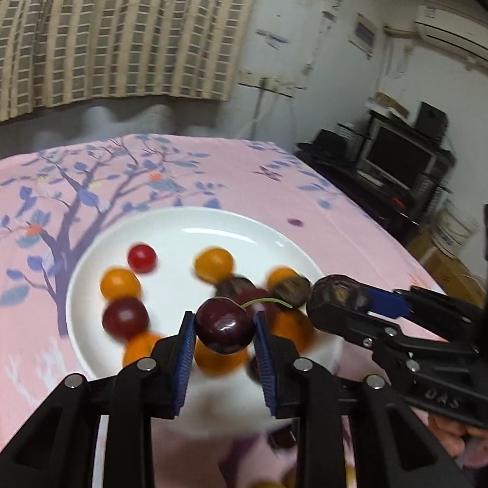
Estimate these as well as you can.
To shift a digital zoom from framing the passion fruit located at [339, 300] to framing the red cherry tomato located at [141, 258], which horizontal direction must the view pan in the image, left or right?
left
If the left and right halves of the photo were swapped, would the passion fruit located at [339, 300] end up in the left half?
yes
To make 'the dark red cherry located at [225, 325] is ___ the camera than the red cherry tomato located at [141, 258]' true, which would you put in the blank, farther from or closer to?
closer to
